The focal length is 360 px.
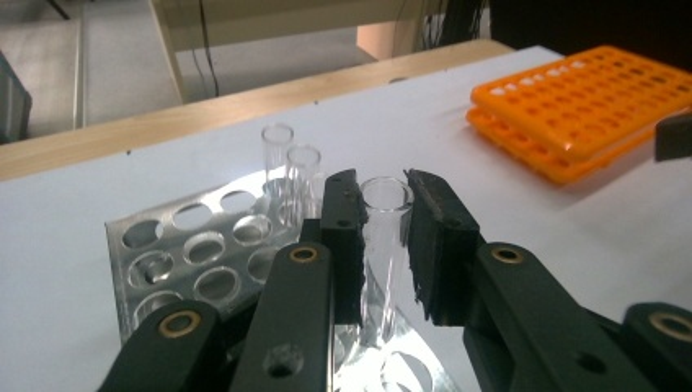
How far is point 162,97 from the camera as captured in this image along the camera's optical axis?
176.5cm

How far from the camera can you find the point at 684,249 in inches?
10.61

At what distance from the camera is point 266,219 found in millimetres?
178

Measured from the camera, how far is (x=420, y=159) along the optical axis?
340 millimetres

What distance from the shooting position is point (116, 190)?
29.5cm

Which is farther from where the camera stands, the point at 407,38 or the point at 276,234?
the point at 407,38

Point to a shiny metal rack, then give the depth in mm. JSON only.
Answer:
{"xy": [188, 245], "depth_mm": 164}

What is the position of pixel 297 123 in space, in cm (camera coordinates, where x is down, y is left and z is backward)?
(-7.8, 5.1, -37.8)

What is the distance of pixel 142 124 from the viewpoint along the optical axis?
0.40 m

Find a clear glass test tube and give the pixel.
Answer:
(381,252)

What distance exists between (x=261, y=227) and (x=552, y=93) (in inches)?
12.51

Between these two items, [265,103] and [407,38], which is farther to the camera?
[407,38]

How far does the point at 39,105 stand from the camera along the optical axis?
1.65 m

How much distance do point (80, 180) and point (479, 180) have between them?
34.9 centimetres

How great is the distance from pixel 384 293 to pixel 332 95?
400 mm

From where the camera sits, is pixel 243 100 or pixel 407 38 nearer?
pixel 243 100

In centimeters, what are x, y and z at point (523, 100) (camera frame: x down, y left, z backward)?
(-9.0, -16.7, -33.2)

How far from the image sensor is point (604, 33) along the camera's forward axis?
1.00 meters

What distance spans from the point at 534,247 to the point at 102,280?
1.003ft
